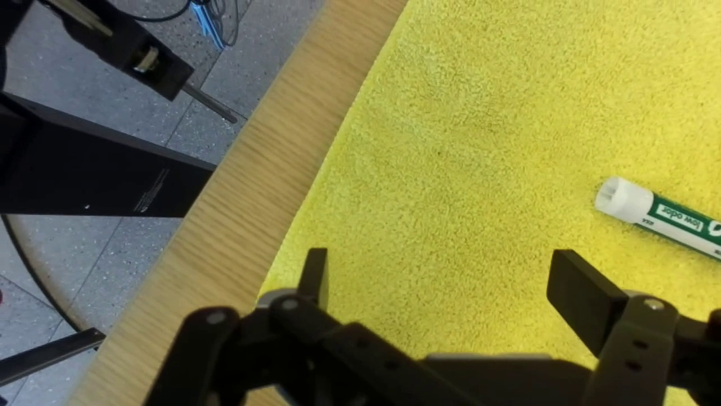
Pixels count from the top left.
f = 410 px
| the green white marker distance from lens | 19.4 centimetres. |
